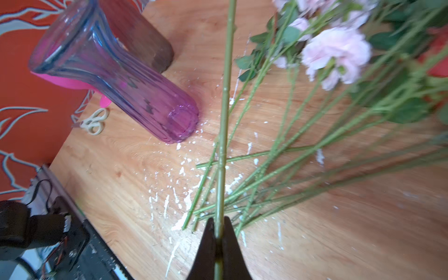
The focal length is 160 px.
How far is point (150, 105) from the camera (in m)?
0.24
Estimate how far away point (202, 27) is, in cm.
45.0
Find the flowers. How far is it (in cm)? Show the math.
Location: (336, 50)
Edges: (328, 29), (345, 83)
Size in pixels = √((345 - 328)² + (83 - 29)²) = 57 px
Physical size ≈ 7.2 cm
Depth = focal length · physical size / size in pixels = 160 · 7.2 / 57 = 20.2 cm
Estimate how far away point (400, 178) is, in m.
0.18
